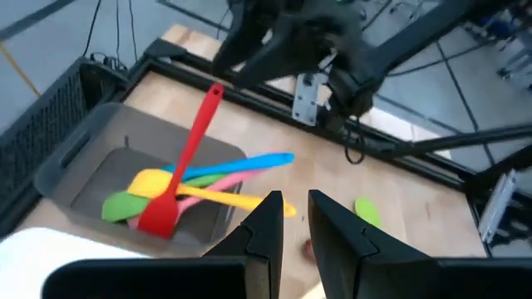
Which vertical edge of the picture, right or left, is furthest from the green spoon at (125, 204)?
(1) left (2) right

(2) right

In a horizontally flipped print of this photo, which half, left or right, should you tell a friend to check for the red spatula at (160, 214)?
(1) right (2) left

(1) right

If the image were rotated 180 degrees, which side would the red spatula at (160, 214) be on, right or left?
(1) left (2) right

(2) right

Is 'go right' good advice for getting the gripper to the green spoon at (125, 204), judging by the camera view?
(1) no (2) yes

(1) no

